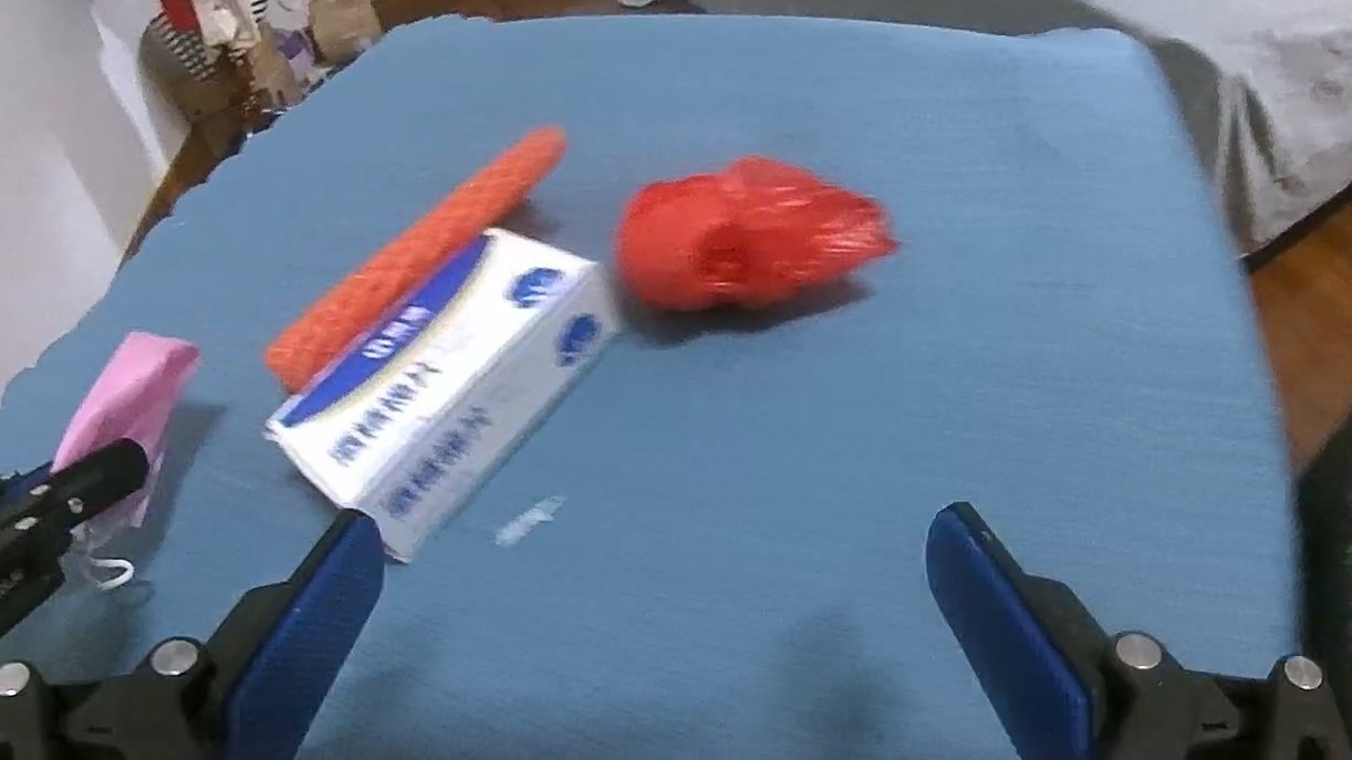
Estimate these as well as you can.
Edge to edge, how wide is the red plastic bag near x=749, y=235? 4.4 cm
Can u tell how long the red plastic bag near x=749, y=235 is 8.0 cm
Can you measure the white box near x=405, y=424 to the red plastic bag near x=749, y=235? 11.0 cm
